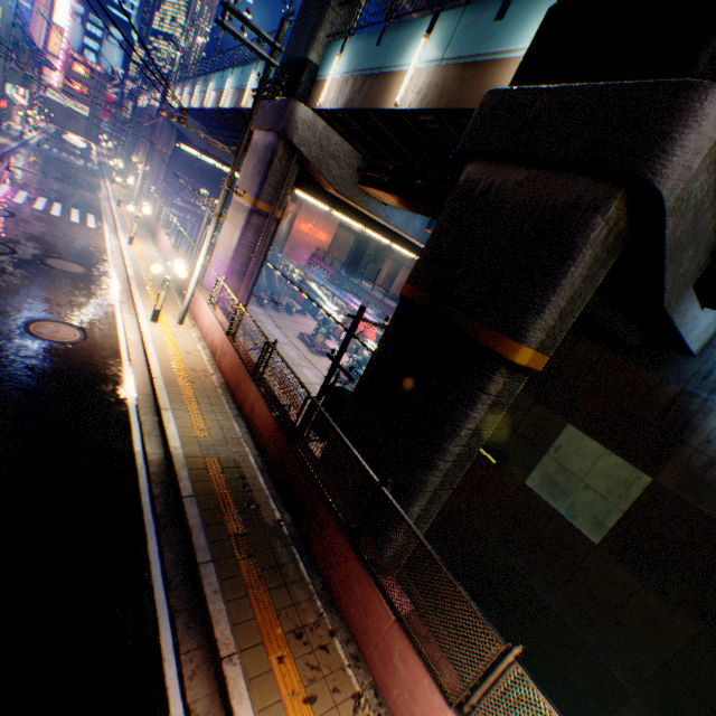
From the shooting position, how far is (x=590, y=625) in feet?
40.5

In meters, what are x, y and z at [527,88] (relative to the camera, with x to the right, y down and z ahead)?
(3.15, -4.99, 6.64)

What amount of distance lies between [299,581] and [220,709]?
1944mm

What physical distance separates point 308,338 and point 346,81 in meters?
26.5

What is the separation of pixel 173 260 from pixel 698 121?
63.1 feet

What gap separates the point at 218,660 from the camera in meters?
4.66

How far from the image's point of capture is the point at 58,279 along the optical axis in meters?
12.4

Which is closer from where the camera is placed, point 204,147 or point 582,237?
point 582,237

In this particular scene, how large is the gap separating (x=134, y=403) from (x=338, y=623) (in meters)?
6.56

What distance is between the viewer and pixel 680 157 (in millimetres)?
5004

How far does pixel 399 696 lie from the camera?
4844 millimetres

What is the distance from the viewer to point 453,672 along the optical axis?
14.2 feet

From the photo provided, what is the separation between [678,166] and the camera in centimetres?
504

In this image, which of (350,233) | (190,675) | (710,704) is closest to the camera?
(190,675)

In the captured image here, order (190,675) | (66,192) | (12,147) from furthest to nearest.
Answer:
(12,147), (66,192), (190,675)

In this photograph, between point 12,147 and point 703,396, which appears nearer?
point 703,396

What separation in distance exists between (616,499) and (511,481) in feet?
12.0

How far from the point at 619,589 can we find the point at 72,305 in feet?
65.7

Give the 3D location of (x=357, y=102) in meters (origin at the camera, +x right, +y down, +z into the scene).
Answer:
(-0.02, -8.81, 12.34)

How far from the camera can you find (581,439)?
44.2 ft

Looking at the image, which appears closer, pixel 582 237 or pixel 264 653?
pixel 264 653

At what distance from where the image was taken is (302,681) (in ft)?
15.8

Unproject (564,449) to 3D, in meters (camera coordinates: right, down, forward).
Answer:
(7.96, 3.52, 13.81)
